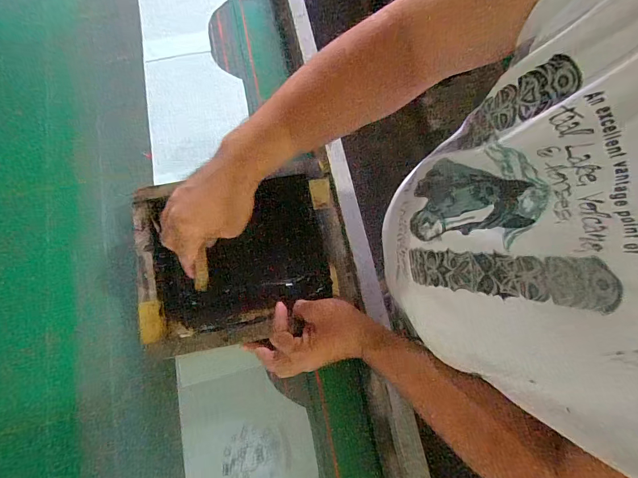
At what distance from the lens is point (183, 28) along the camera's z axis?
683 mm

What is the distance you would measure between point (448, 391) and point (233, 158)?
351mm

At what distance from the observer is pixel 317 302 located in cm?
46.6

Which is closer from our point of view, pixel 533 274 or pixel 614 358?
pixel 614 358

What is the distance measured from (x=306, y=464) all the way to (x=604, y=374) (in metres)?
0.385

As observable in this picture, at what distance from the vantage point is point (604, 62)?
21.2cm

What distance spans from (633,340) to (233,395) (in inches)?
17.84

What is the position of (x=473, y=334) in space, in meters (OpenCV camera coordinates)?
(0.144, 0.090, 0.339)

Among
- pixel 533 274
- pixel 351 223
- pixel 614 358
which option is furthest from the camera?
pixel 351 223

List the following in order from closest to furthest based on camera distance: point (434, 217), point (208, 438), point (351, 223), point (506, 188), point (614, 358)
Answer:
point (614, 358), point (506, 188), point (434, 217), point (208, 438), point (351, 223)

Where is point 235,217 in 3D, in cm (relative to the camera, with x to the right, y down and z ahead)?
(-9.6, -2.5, 41.8)

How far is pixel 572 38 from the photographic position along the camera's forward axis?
223 millimetres

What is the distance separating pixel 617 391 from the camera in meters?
0.235

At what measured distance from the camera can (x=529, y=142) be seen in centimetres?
25.9

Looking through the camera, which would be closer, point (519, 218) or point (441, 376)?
point (519, 218)

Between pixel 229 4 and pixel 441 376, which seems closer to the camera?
pixel 441 376

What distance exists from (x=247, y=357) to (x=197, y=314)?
96 mm

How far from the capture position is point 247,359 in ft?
1.713

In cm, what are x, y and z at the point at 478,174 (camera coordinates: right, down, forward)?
(14.5, -5.9, 32.9)

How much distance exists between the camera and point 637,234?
209 millimetres

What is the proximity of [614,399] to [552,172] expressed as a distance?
0.157m

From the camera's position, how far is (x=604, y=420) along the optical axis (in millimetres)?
257

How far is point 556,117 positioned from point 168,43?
670mm
